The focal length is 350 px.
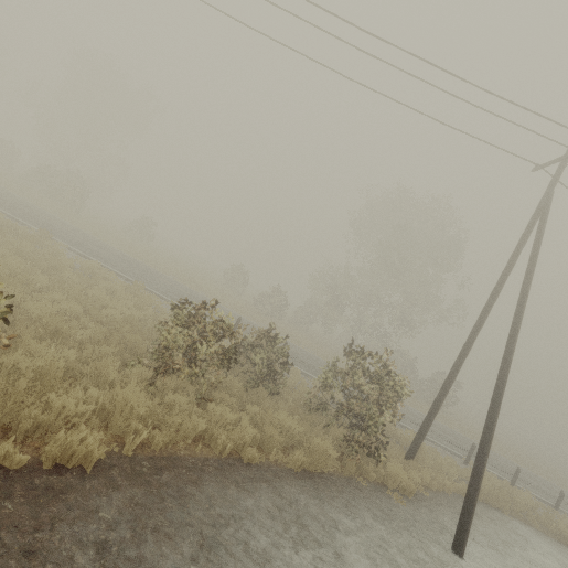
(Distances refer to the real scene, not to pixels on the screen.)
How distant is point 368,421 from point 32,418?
7488 millimetres

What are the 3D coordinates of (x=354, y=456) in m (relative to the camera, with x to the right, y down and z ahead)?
(1.97, 4.70, 10.07)

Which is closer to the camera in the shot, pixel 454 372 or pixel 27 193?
pixel 454 372

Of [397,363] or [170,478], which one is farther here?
[397,363]

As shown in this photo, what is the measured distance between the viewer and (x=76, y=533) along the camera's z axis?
4.24 meters

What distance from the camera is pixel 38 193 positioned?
27.5 metres

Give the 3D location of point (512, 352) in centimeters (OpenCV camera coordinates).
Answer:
(646, 190, 993)

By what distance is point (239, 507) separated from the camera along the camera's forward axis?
6105mm

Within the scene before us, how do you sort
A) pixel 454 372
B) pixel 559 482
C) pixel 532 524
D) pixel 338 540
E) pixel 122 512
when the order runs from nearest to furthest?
pixel 122 512 < pixel 338 540 < pixel 454 372 < pixel 532 524 < pixel 559 482

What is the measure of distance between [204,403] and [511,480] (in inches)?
666

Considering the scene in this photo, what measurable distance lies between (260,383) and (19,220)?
44.9 ft

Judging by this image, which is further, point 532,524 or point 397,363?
point 397,363

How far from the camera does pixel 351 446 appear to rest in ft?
31.0

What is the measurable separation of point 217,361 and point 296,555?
13.6 feet

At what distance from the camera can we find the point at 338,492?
8360 mm

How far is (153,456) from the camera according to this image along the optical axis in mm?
6140

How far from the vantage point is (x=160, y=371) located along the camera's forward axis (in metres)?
8.35

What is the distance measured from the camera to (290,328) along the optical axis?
30825 millimetres

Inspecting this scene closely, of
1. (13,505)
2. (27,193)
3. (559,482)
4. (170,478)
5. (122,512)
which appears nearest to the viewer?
(13,505)

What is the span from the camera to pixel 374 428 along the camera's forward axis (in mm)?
9532

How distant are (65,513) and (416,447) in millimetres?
10881
